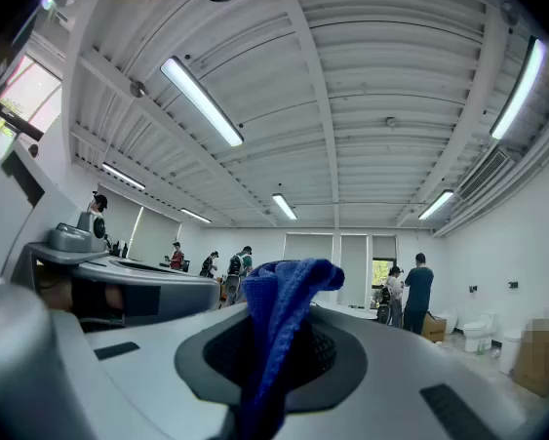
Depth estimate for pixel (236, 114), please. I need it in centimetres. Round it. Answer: It's roughly 162 cm from the lens.
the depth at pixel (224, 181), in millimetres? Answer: 2745 mm or so.
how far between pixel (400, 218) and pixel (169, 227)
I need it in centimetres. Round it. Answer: Somewhere around 726 cm.
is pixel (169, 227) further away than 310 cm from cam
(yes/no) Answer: Yes.
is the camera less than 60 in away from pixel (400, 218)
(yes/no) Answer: No.
